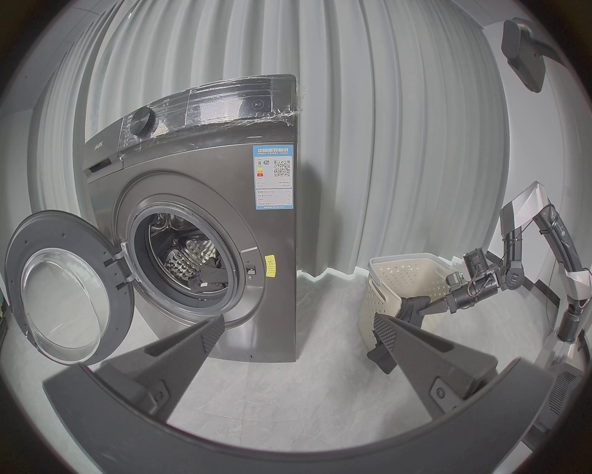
What's the camera's distance to the spot at 203,115?
A. 1096 millimetres
B. 622 millimetres
C. 353 millimetres
D. 200 millimetres
Answer:
D. 200 millimetres
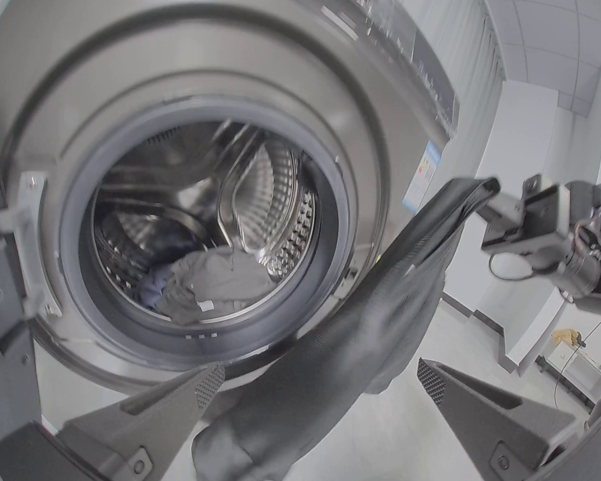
What's the camera's distance to the spot at 263,227?
A. 557 millimetres
B. 1226 millimetres
Answer:
A. 557 millimetres
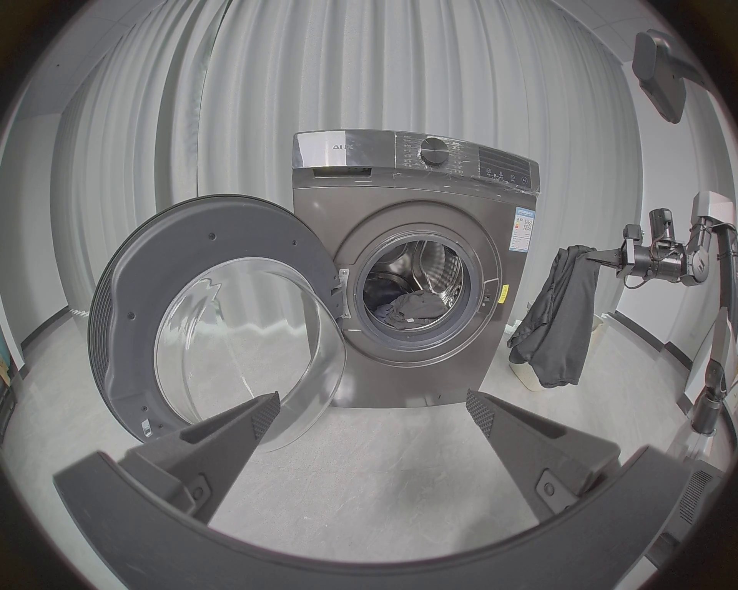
What's the camera's distance to the spot at 464,248?
A. 957 millimetres
B. 2098 millimetres
C. 199 millimetres
D. 437 millimetres
Answer:
D. 437 millimetres
